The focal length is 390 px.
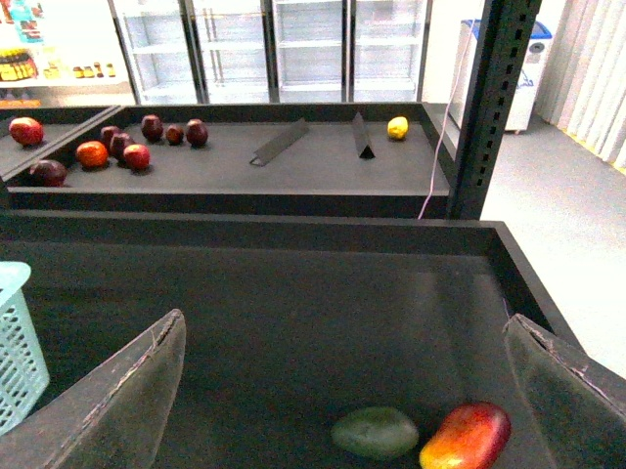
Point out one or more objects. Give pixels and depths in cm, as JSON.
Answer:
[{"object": "metal post", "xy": [494, 107], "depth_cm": 65.9}]

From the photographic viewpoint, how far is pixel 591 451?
7.3 cm

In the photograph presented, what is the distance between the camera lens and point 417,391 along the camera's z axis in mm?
536

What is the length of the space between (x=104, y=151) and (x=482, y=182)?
1.147 meters

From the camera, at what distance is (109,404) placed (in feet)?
0.222

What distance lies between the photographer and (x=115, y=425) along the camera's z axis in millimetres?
69

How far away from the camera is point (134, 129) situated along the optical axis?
155.9 cm

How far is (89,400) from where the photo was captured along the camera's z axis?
0.223 ft

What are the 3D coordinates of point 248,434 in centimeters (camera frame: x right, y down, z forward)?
(-8.1, 24.7, 48.8)

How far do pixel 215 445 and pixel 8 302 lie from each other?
28.8cm

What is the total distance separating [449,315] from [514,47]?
0.444 meters

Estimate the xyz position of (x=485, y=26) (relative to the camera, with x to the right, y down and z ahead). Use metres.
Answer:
(0.276, -0.341, 0.619)

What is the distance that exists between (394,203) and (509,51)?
36.2 centimetres

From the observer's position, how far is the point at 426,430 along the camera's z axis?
0.484m

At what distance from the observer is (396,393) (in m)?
0.534

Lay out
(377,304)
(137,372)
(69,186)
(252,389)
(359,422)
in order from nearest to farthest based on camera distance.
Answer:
(137,372) → (359,422) → (252,389) → (377,304) → (69,186)

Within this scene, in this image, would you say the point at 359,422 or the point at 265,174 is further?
the point at 265,174

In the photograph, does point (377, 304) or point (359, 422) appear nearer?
point (359, 422)
